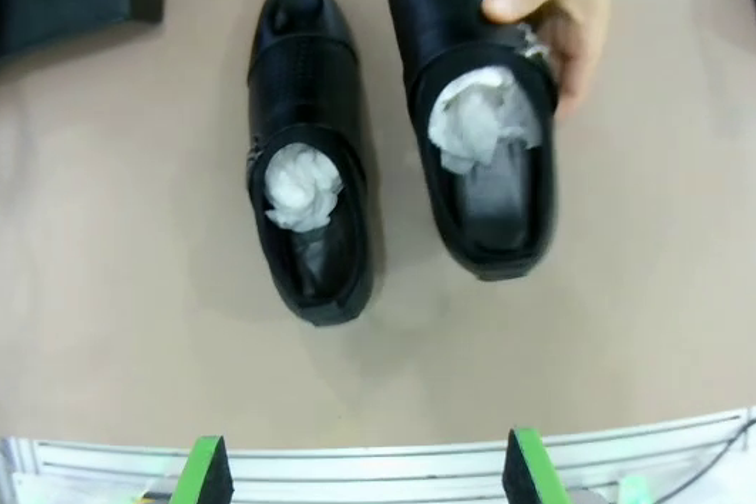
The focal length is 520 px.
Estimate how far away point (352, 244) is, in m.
0.320
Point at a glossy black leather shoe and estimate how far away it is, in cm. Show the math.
Pixel: (305, 71)
Edge pixels: (249, 154), (360, 148)
Apparent size = √((360 - 249)² + (154 - 148)²) = 111 px
Real size ≈ 7.2 cm
Depth = focal length × real size / apparent size = 520 × 7.2 / 111 = 33.7 cm
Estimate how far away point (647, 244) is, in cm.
38.1
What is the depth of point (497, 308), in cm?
39.9
